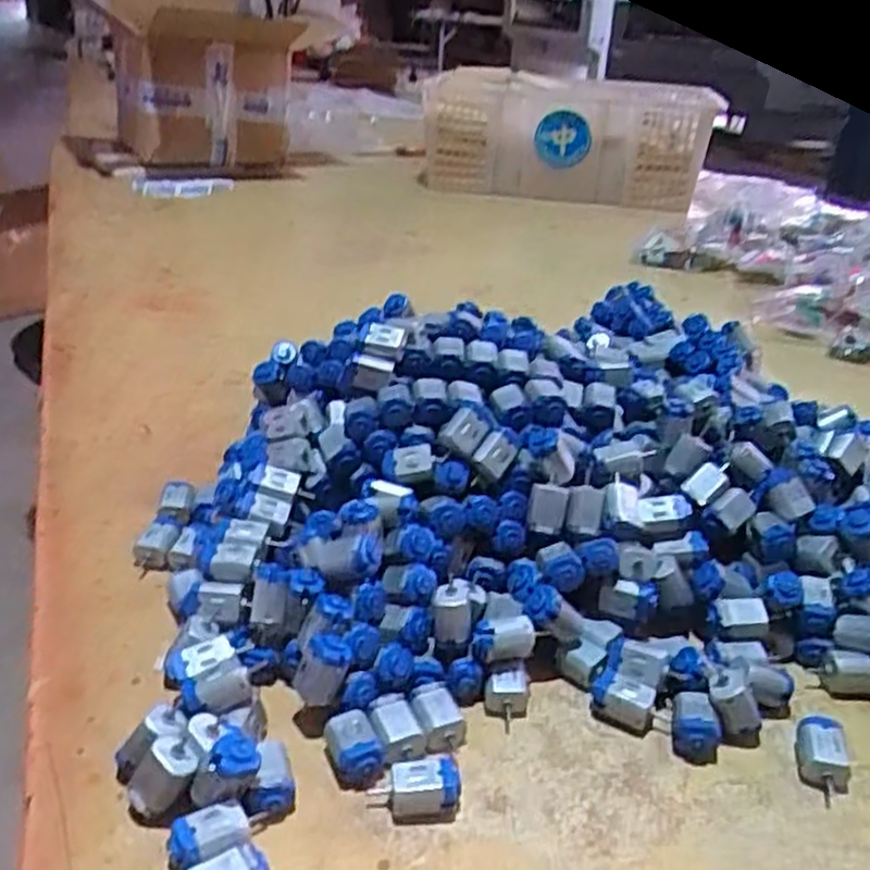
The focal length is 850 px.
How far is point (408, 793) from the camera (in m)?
0.326
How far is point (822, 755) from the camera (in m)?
0.354
